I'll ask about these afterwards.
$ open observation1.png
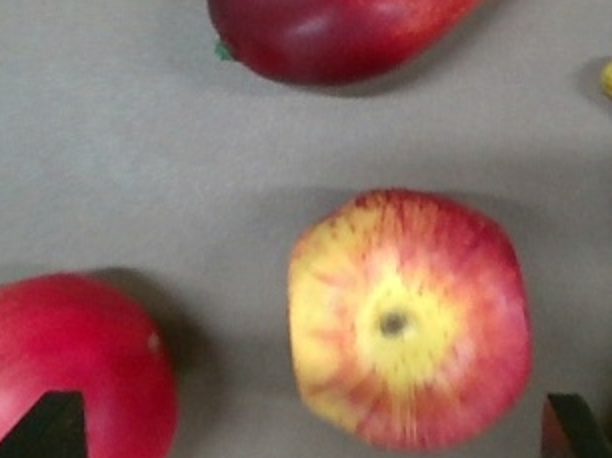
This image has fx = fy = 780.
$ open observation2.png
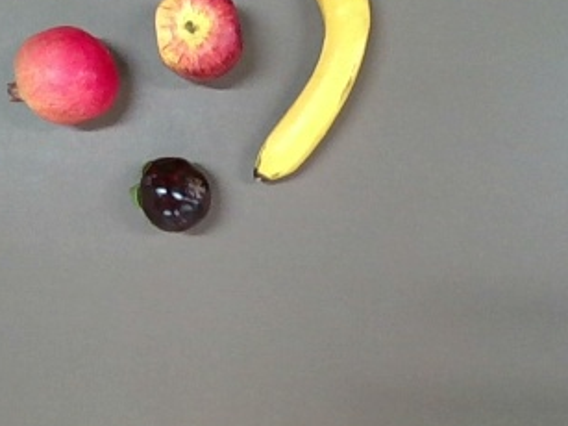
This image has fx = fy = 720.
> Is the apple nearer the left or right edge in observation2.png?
Left.
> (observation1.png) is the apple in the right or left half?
Right.
